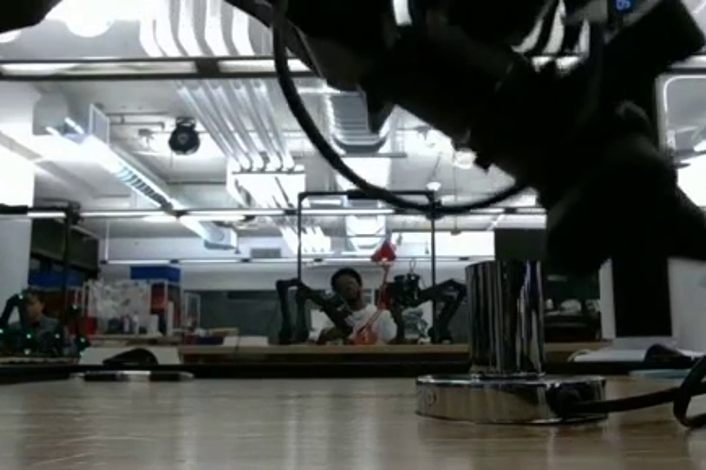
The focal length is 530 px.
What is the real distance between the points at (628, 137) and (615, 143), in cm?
0.9
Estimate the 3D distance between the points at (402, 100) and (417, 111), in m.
0.010
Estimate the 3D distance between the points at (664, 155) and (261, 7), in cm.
23.6
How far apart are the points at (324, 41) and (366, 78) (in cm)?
3.0
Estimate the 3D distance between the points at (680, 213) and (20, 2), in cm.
44.9
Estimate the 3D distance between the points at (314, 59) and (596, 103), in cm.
16.4
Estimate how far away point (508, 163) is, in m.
0.292
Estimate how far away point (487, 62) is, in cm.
27.4
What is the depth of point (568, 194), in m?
0.235
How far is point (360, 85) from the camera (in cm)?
29.4
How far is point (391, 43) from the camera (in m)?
0.321
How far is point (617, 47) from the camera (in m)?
0.251
